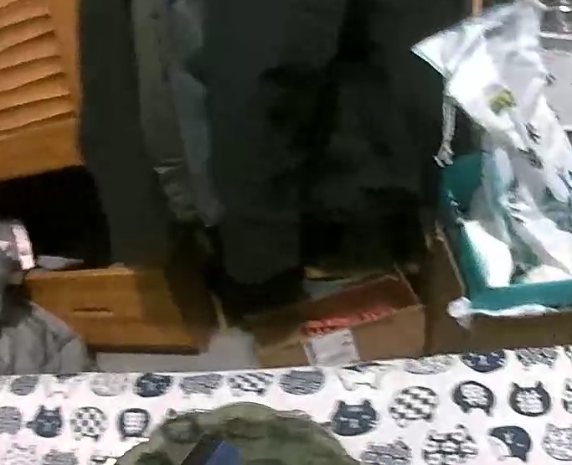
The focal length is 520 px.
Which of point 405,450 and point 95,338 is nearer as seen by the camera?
point 405,450

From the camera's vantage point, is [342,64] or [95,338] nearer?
[342,64]

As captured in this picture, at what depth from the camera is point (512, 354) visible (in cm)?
40.4

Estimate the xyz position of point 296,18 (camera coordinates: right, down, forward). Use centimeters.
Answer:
(0.0, -22.2, 50.9)

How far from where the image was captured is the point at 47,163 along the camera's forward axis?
0.756 meters

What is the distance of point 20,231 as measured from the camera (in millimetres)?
939

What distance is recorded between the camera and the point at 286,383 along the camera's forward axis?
0.439 meters

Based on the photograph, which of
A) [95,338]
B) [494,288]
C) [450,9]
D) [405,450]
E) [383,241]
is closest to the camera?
[405,450]

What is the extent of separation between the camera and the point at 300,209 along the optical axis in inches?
25.46

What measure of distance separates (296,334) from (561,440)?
541mm

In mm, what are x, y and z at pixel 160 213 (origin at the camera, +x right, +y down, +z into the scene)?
(-168, -28, 672)

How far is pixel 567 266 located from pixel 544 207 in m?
0.081

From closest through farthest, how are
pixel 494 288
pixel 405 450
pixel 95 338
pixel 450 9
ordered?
pixel 405 450 → pixel 494 288 → pixel 450 9 → pixel 95 338

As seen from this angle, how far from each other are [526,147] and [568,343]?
0.850 ft

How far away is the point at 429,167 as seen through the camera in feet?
2.121

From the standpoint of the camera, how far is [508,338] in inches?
22.27

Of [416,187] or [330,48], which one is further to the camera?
[416,187]

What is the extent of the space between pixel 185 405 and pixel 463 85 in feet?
1.369

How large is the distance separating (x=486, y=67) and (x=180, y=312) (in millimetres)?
645

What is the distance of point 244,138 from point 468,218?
344 millimetres

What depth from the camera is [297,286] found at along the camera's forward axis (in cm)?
93.7

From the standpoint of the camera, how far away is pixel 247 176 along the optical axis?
1.892 feet

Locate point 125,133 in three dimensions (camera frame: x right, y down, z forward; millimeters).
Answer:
(-206, -124, 618)
